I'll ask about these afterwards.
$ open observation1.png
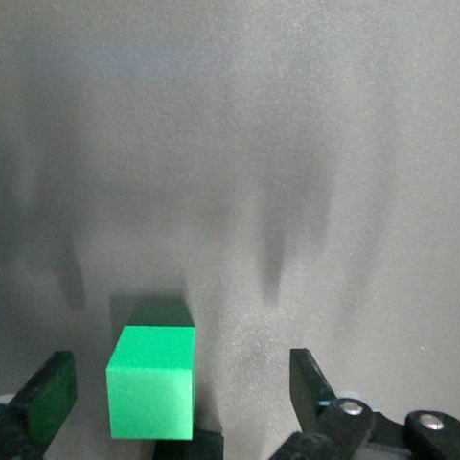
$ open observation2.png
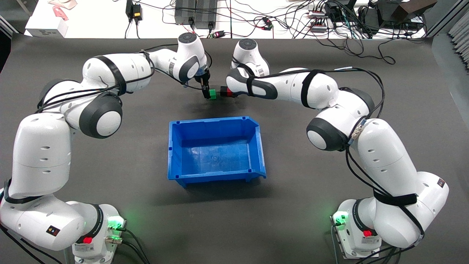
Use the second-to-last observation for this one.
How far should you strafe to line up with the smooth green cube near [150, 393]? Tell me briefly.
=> 1.2 cm to the left, more or less.
